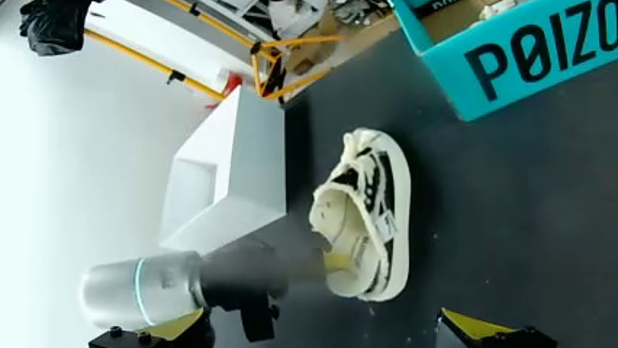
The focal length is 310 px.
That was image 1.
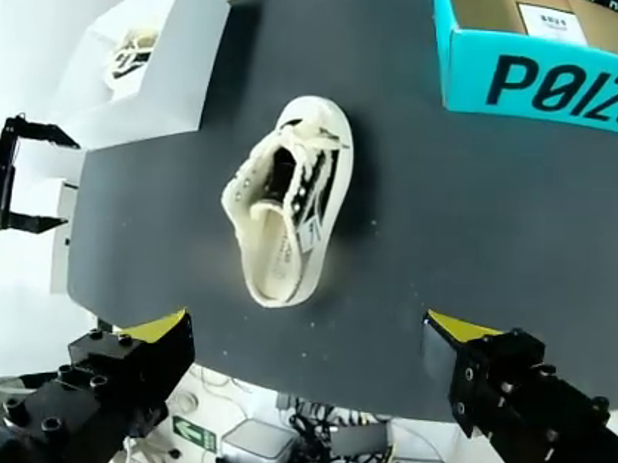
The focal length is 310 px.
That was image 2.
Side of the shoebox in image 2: left.
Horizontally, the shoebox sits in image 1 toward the right.
